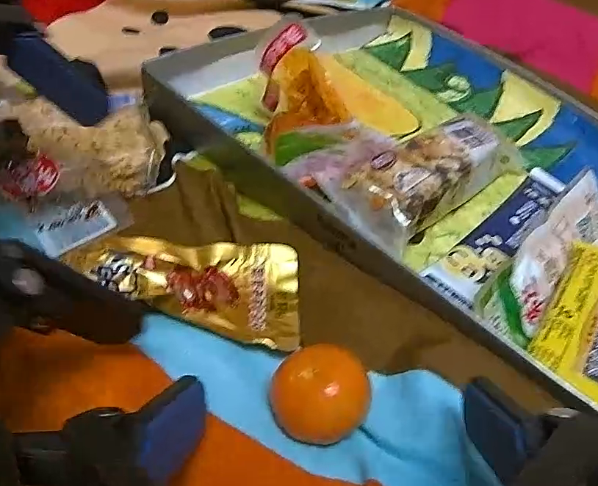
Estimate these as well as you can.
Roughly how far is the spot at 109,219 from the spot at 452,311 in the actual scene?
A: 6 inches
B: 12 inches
A
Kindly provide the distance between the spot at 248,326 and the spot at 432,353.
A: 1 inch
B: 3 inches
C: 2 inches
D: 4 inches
B
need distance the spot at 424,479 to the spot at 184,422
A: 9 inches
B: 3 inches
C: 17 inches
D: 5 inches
B
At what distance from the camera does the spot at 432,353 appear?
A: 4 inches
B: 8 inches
B
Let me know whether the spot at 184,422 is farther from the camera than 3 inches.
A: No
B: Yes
B
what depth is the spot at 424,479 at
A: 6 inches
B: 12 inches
A
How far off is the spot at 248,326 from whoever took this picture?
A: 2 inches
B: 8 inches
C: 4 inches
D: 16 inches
B
